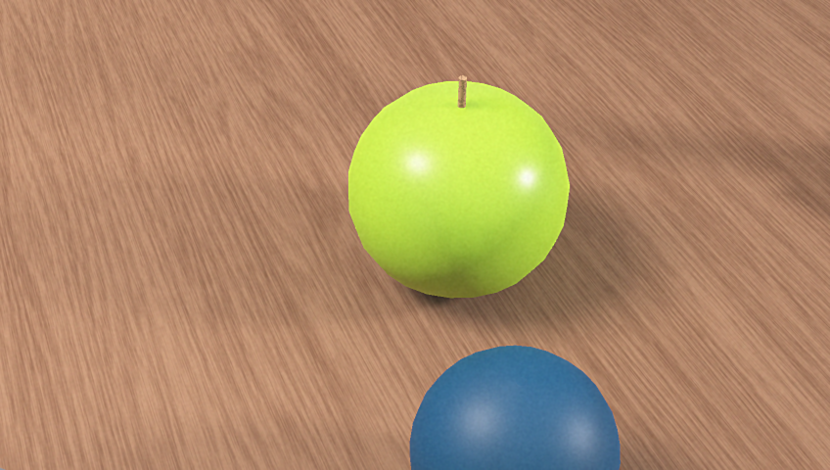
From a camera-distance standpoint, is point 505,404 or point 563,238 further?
point 563,238

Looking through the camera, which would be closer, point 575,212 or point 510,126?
point 510,126

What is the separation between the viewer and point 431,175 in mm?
323

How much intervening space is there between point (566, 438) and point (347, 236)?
14.9cm

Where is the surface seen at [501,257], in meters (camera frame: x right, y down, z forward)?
(0.026, 0.007, 0.331)

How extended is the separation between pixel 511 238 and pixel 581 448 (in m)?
0.083

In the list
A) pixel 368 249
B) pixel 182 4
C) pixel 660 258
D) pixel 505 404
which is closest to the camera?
pixel 505 404

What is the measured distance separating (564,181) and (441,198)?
4.5cm

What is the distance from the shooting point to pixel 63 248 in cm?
38.3

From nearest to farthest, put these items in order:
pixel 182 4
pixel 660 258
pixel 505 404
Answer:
pixel 505 404 → pixel 660 258 → pixel 182 4

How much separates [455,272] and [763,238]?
12.7 centimetres

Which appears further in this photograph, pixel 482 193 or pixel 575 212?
pixel 575 212

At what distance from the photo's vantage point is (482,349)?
0.349m

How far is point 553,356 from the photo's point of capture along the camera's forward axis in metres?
0.281

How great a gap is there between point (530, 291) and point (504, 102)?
6.8cm

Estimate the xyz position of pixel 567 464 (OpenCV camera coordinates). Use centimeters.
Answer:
(3.6, 5.5, 26.0)

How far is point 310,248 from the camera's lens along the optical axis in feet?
1.260

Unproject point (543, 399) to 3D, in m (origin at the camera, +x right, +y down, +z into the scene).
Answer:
(0.031, 0.040, 0.264)

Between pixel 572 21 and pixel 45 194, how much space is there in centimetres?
24.4

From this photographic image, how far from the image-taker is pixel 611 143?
43.1cm

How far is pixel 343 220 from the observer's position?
395 mm

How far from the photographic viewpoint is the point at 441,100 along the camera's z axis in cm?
33.7

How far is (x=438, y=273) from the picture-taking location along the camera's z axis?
13.14 inches
